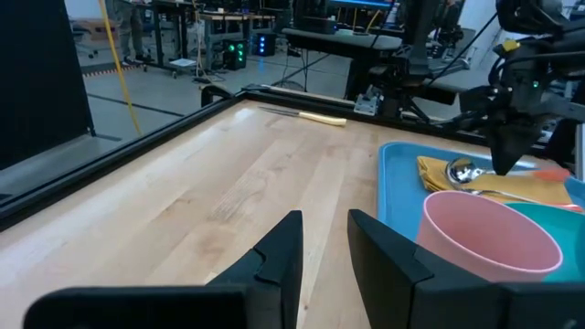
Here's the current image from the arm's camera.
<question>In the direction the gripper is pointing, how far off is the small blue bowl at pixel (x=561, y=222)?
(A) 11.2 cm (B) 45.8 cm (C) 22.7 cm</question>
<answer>C</answer>
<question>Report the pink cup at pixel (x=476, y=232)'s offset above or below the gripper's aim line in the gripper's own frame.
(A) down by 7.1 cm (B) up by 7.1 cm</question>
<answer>A</answer>
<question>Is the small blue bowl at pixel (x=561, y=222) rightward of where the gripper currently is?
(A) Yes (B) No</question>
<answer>A</answer>
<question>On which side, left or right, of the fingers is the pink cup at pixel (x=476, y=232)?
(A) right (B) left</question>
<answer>A</answer>
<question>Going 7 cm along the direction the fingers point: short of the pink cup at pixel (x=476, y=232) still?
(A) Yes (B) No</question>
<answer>A</answer>
